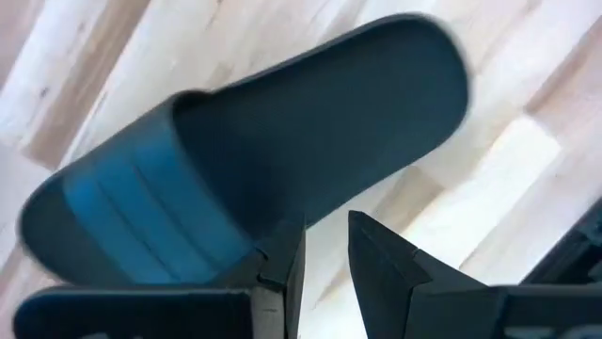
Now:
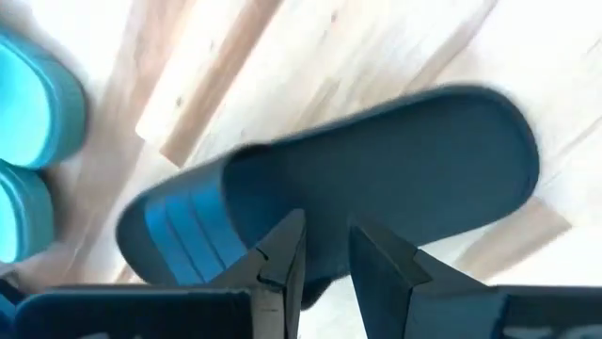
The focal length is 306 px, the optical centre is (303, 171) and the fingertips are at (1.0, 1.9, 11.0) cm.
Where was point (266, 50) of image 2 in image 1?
[150, 32]
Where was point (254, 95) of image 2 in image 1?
[140, 82]
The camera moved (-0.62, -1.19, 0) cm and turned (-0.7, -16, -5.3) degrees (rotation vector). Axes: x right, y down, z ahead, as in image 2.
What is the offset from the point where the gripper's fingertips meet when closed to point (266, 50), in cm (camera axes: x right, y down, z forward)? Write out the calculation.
Same point in image 1: (150, 32)
Lens distortion: small
Without the rotation = (150, 32) rotated by (0.7, 16, 5.3) degrees = (257, 31)
Shift in y = 31 - 50 = -19 px
Pixels from centre = 31 - 171 = -140 px
Depth = (focal length * move down - pixels from centre * move ahead) / shift = (306 * (-1.19) - (-140) * 0) / (-19) = (-364.14 - 0) / (-19) = -364.14 / (-19) = 19.2 cm
Right of the camera = (x - centre x) * depth / focal length = (266 - 303) * 19.2 / 306 = -2.3 cm
Down from the camera = (y - centre y) * depth / focal length = (50 - 171) * 19.2 / 306 = -7.6 cm
Offset = (right, down, depth) - fingertips = (-2.3, -7.6, 19.2) - (1.0, 1.9, 11.0) = (-3.3, -9.5, 8.2) cm
Would closing now pinch that exact spot? no
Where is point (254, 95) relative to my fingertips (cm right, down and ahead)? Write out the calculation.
Same point in image 1: (140, 82)
Lens distortion: small
Without the rotation = (140, 82) rotated by (0.7, 16, 5.3) degrees = (245, 77)
Shift in y = 77 - 95 = -18 px
Pixels from centre = 77 - 171 = -94 px
Depth = (focal length * move down - pixels from centre * move ahead) / shift = (306 * (-1.19) - (-94) * 0) / (-18) = (-364.14 - 0) / (-18) = -364.14 / (-18) = 20.2 cm
Right of the camera = (x - centre x) * depth / focal length = (254 - 303) * 20.2 / 306 = -3.2 cm
Down from the camera = (y - centre y) * depth / focal length = (95 - 171) * 20.2 / 306 = -5.0 cm
Offset = (right, down, depth) - fingertips = (-3.2, -5.0, 20.2) - (1.0, 1.9, 11.0) = (-4.2, -6.9, 9.2) cm
Would closing now pinch that exact spot? no
